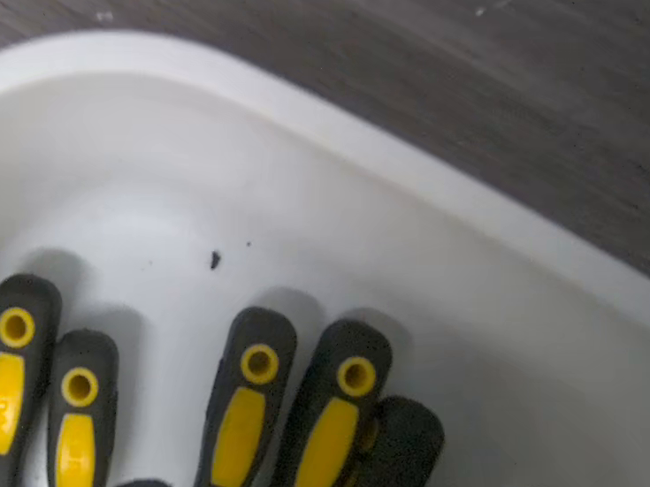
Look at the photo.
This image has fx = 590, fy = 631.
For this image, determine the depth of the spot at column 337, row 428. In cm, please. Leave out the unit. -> 13.2
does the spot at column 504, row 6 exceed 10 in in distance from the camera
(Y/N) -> N
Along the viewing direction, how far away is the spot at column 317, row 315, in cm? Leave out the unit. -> 14.7
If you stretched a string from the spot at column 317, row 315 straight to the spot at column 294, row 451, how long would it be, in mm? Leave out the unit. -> 31
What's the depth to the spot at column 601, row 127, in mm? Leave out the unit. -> 173
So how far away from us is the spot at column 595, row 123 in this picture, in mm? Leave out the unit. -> 173
